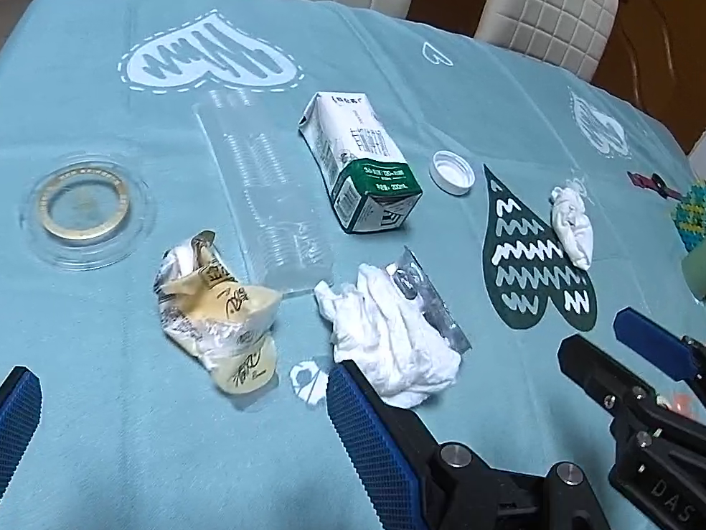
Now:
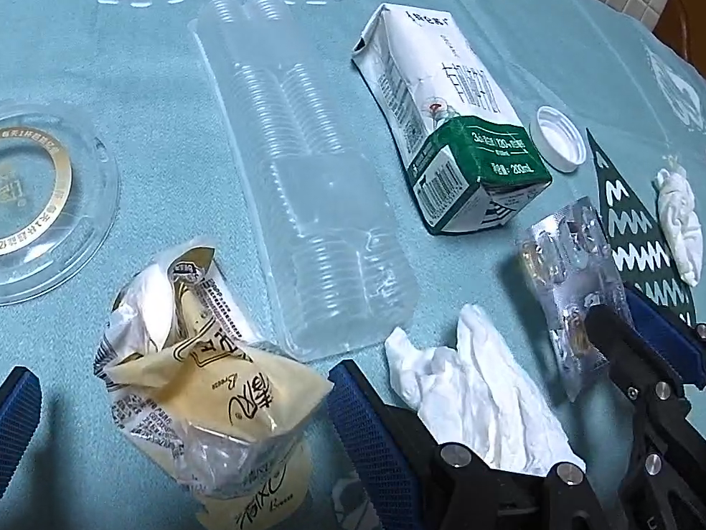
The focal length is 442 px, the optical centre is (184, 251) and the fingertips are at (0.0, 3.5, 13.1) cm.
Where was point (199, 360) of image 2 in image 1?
[210, 282]
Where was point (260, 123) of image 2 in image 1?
[238, 169]
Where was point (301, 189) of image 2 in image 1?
[262, 203]
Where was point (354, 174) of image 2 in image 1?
[293, 195]
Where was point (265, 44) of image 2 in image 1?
[242, 120]
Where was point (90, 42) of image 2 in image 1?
[129, 117]
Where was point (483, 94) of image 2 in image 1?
[377, 145]
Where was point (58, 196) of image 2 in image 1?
[120, 209]
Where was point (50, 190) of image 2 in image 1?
[115, 205]
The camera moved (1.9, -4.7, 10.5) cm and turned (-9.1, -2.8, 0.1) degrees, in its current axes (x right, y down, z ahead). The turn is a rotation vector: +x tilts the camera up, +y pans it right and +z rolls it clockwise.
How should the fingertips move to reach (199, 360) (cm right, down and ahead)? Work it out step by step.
Match in image 1: (210, 282)
Lens distortion: small
Corrected for the turn = (210, 282) rotated by (9.1, 2.8, -0.1) degrees = (232, 212)
Shift in y = 212 - 360 = -148 px
Pixels from centre = 212 - 251 = -39 px
Depth = (focal length * move down - pixels from centre * move ahead) / shift = (442 * (-4.7) - (-39) * 10.5) / (-148) = (-2077.4 - (-409.5)) / (-148) = -1667.9 / (-148) = 11.3 cm
Right of the camera = (x - centre x) * depth / focal length = (199 - 184) * 11.3 / 442 = 0.4 cm
Down from the camera = (y - centre y) * depth / focal length = (360 - 251) * 11.3 / 442 = 2.8 cm
From the fingertips = (right, down, depth) - fingertips = (0.4, 2.8, 11.3) - (0.0, 3.5, 13.1) = (0.4, -0.7, -1.8) cm
Would closing now pinch that exact spot? maybe
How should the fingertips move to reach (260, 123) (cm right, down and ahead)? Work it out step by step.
Match in image 1: (238, 169)
Lens distortion: too large to triangulate
Estimated depth: about 15.3 cm
Right of the camera: about 2.8 cm
Down from the camera: about -4.6 cm
From the fingertips = (right, down, depth) - fingertips = (2.8, -4.6, 15.3) - (0.0, 3.5, 13.1) = (2.8, -8.1, 2.2) cm
Would closing now pinch that exact spot? no
